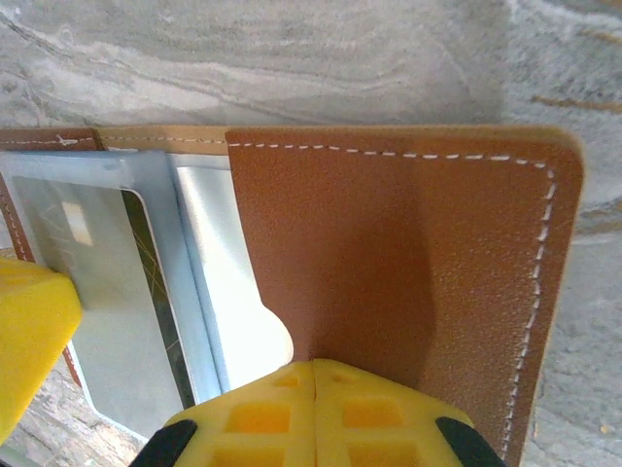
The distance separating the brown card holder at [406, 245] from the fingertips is 5 centimeters.
